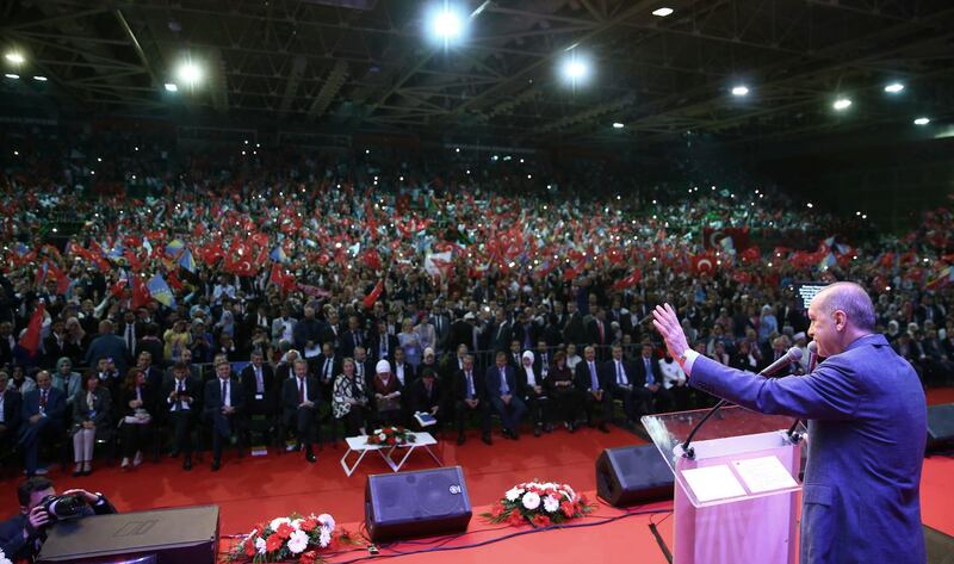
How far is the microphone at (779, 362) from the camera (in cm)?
231.1
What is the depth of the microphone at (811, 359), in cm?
248.4
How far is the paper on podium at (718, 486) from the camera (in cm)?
254.1
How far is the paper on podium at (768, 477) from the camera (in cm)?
264.5
